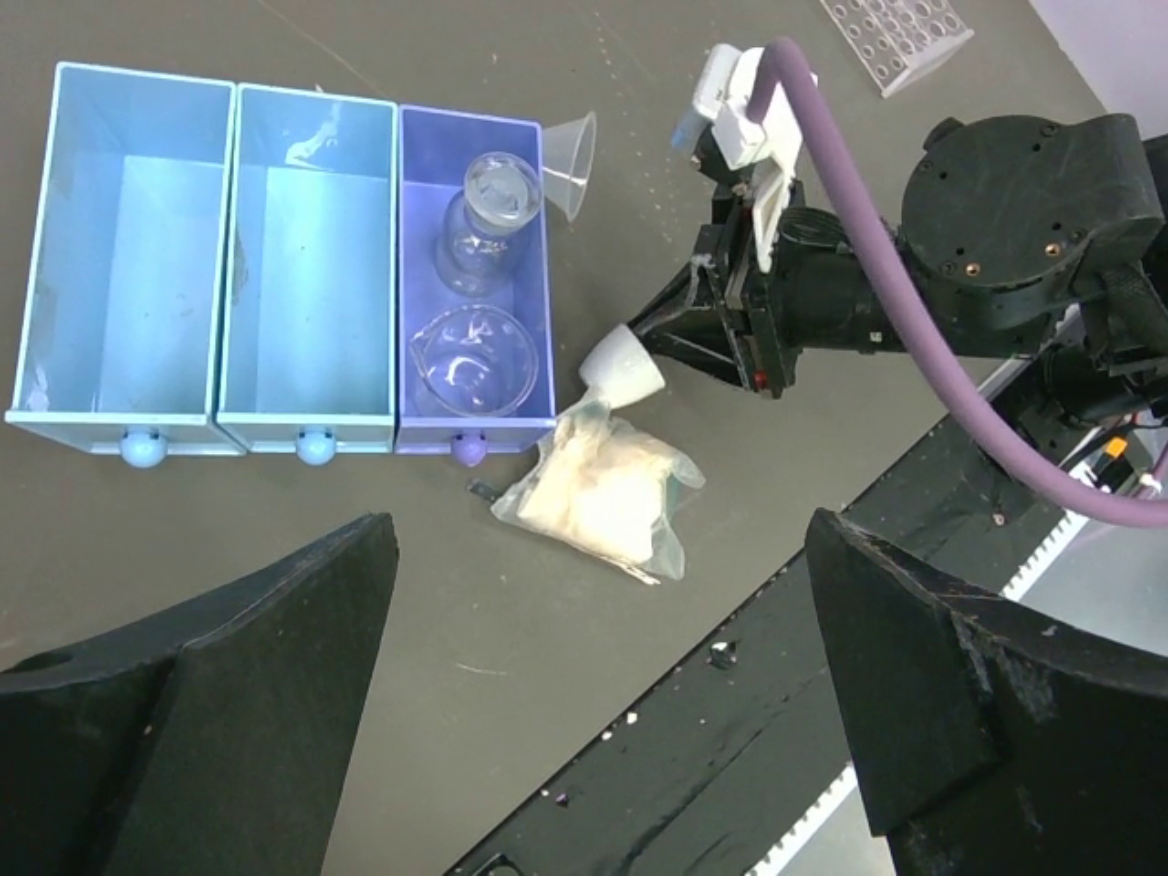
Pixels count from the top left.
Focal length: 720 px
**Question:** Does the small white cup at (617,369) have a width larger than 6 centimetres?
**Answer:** no

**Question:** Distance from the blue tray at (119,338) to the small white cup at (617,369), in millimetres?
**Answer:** 262

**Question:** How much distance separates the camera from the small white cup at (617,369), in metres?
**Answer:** 0.409

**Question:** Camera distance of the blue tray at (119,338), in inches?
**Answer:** 14.3

